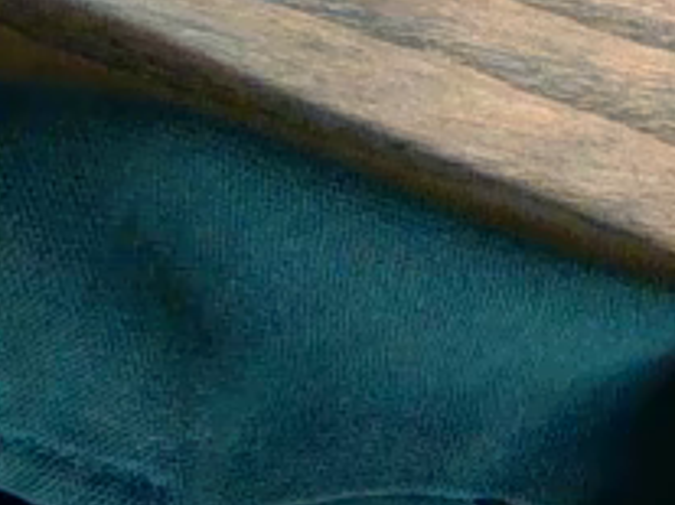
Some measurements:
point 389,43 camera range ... 131 mm
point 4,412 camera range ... 120 mm
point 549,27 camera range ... 139 mm
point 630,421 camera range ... 180 mm
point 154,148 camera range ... 117 mm
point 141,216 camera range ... 119 mm
